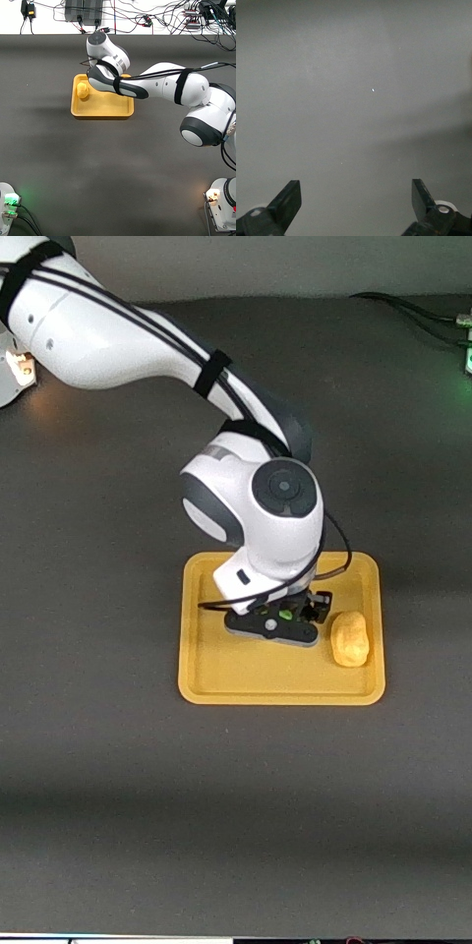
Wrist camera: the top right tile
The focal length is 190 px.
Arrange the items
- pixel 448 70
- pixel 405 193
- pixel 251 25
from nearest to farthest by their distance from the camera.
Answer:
pixel 448 70, pixel 251 25, pixel 405 193

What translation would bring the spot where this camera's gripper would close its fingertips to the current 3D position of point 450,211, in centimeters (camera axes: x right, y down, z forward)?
(5.0, -1.3, -6.5)

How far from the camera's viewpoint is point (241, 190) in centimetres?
58.5

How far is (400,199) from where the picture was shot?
1.775 ft

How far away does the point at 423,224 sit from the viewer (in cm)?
8.5

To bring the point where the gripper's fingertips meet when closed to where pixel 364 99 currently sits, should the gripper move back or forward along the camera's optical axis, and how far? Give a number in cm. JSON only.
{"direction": "forward", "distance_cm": 33.1}

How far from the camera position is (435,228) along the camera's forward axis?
0.084 meters

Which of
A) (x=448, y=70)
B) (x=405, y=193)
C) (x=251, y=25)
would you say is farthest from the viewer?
(x=405, y=193)

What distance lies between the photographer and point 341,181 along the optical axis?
547mm

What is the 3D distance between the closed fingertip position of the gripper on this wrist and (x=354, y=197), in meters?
0.424

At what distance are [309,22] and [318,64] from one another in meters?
0.102

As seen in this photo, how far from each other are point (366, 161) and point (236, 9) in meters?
0.503

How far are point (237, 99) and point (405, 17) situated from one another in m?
0.480

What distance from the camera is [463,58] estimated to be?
1.475ft

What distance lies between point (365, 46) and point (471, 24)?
259 mm

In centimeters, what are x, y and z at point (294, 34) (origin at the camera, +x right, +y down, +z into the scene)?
(-14.7, -20.5, 48.2)

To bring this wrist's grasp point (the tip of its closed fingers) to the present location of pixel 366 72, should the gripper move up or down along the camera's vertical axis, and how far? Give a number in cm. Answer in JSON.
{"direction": "up", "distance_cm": 17.8}

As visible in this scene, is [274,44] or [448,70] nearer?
[448,70]

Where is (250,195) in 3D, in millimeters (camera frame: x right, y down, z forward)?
(-307, 232, 586)

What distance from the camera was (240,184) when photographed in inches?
22.89

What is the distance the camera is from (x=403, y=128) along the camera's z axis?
0.499m

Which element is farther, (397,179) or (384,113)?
(397,179)

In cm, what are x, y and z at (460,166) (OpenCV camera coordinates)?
(29.5, 13.5, 50.4)

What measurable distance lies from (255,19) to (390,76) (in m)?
0.360

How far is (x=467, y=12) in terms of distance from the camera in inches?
16.91

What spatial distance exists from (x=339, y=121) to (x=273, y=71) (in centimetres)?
21.3

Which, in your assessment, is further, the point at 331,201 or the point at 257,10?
the point at 331,201
